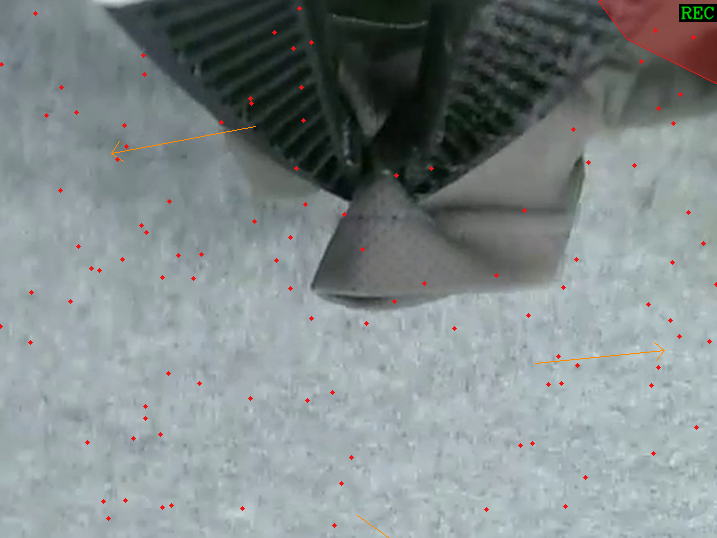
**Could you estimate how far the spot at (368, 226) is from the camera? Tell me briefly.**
13.3 cm, roughly.

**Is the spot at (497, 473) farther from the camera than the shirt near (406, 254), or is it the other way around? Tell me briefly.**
The spot at (497, 473) is further away.

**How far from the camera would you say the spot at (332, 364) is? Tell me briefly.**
About 29.9 cm from the camera.

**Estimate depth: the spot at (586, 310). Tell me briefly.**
It's 29.8 cm away.

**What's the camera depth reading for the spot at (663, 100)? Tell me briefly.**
It's about 22.4 cm away.

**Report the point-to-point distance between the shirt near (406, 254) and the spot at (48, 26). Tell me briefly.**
Close to 16.0 cm.

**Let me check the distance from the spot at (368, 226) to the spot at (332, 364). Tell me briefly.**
Around 17.3 cm, point to point.

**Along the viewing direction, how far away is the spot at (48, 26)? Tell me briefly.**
Maybe 22.9 cm.

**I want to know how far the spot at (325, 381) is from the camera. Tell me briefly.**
It's 30.3 cm away.

